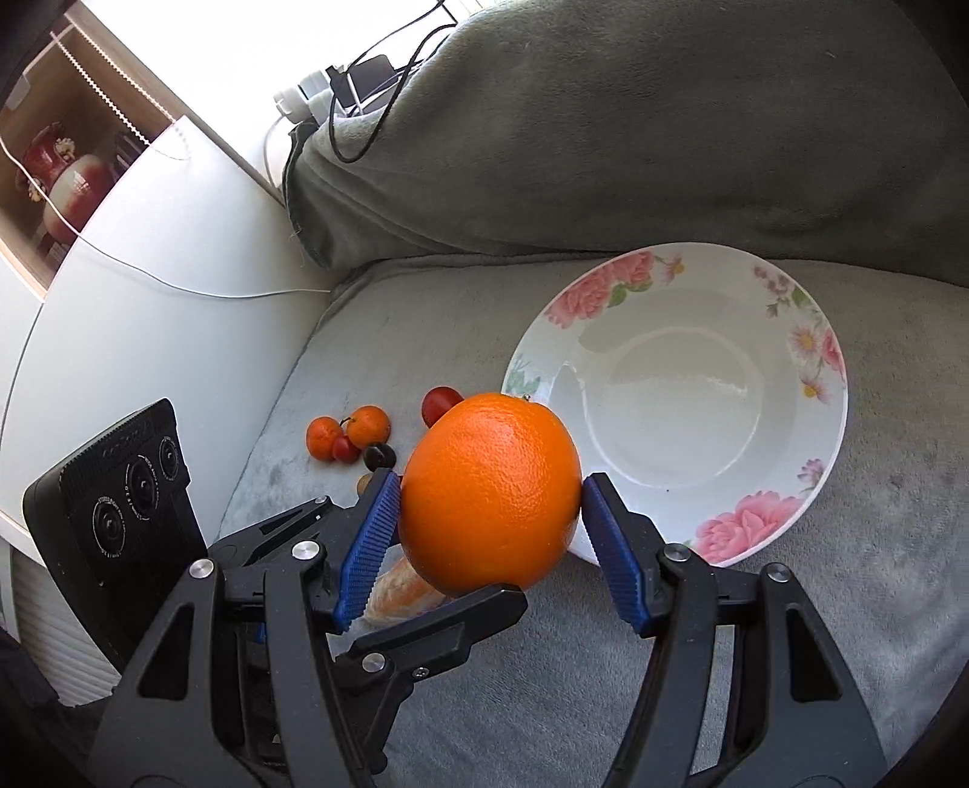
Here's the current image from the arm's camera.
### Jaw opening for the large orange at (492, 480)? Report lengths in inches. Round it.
Maybe 2 in.

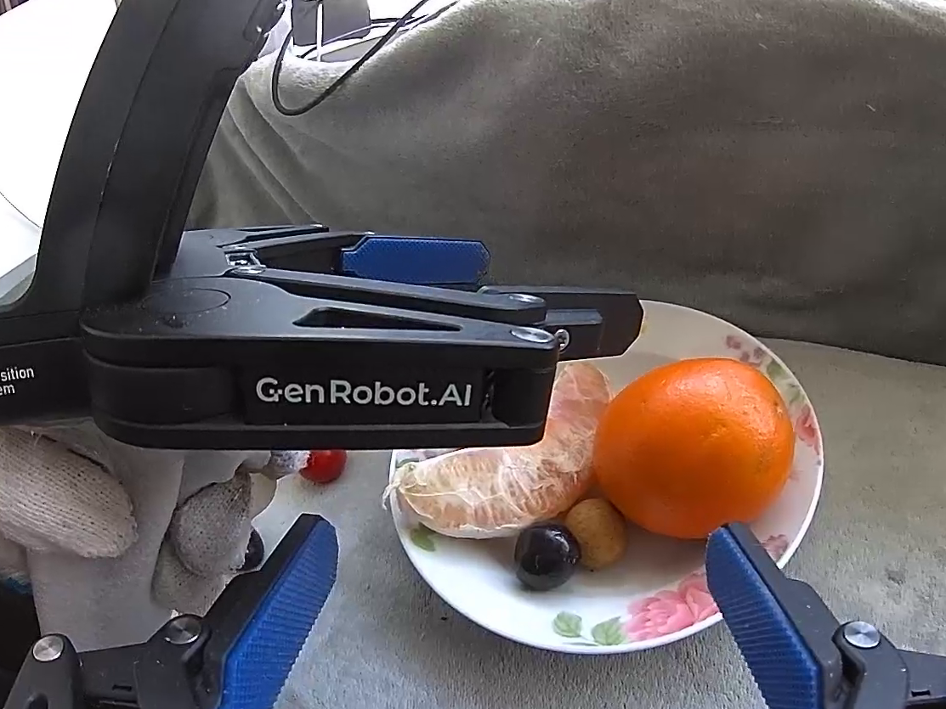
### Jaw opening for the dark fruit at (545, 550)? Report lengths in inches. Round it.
Maybe 1 in.

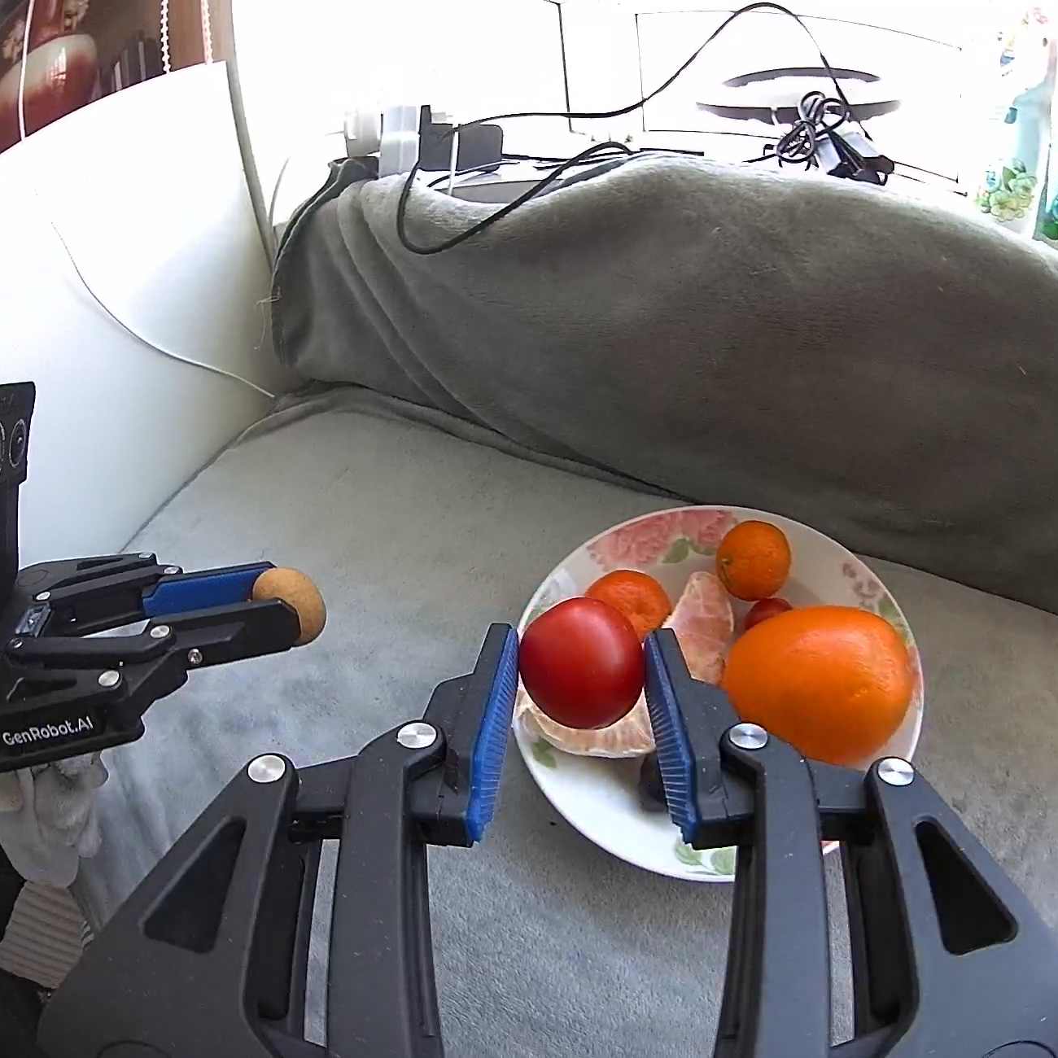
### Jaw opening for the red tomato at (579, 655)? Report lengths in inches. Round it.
Maybe 1 in.

